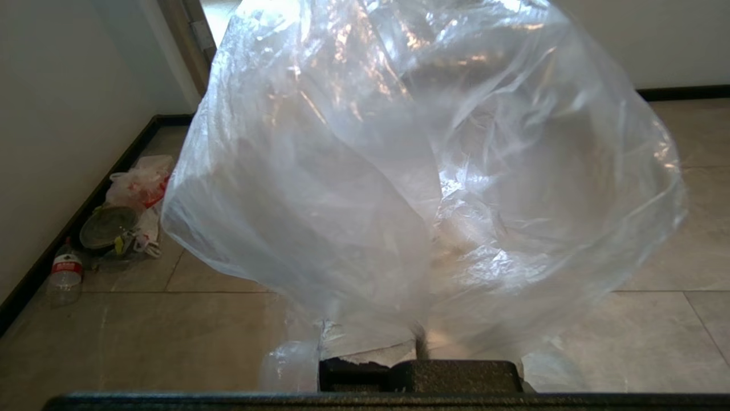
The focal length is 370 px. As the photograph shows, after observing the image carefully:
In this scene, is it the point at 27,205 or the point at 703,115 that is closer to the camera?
the point at 27,205

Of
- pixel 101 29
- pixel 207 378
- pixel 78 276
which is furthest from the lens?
pixel 101 29

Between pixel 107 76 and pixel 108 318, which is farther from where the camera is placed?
pixel 107 76

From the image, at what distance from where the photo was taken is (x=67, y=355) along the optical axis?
2.668ft

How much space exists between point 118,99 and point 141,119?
0.113 m

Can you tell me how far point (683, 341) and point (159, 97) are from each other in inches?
66.82

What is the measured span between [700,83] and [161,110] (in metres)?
1.931

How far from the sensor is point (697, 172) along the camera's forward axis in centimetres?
101.7

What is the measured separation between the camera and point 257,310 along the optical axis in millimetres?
849

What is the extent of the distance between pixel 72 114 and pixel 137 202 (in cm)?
32.8

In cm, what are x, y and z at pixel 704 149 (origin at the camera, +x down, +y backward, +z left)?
(-17.0, -107.6, -99.4)

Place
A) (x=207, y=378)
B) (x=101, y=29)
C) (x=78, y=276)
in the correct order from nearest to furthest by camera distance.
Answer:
(x=207, y=378) → (x=78, y=276) → (x=101, y=29)

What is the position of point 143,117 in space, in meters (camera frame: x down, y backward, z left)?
(-0.334, -1.359, 0.830)

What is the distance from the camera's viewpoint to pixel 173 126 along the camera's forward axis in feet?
4.772

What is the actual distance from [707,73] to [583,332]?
1077mm

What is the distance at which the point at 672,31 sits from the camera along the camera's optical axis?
111.5 centimetres

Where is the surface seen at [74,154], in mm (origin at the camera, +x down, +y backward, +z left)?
(-154, -1075, 859)

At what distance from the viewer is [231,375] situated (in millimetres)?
753

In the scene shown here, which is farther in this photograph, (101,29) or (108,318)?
(101,29)

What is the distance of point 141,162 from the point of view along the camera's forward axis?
1138mm

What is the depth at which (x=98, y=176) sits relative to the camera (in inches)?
45.57

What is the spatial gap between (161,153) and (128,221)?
1.425 ft

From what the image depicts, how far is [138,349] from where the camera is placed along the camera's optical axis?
0.814m
